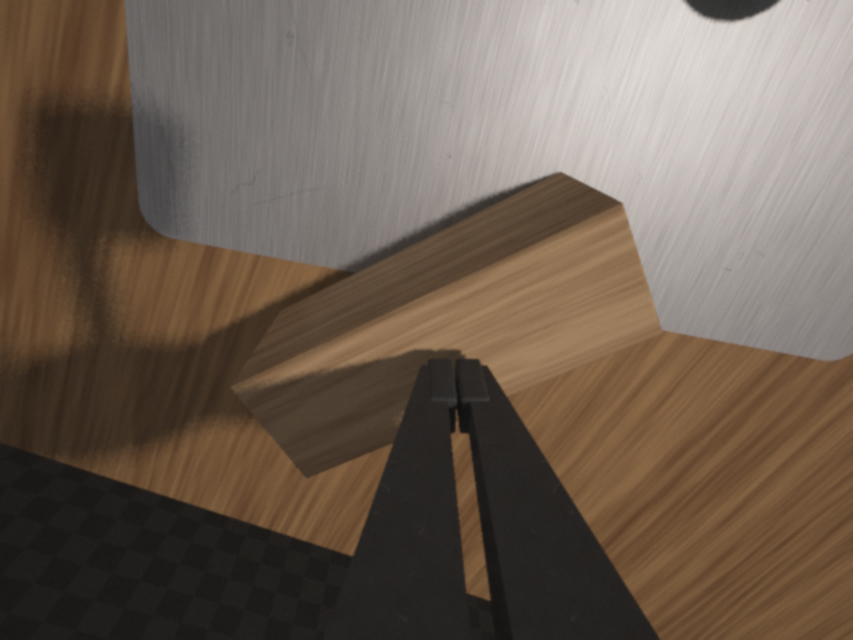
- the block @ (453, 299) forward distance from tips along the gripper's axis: 8mm.
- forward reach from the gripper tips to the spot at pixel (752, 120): 70mm.
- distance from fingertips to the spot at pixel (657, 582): 253mm.
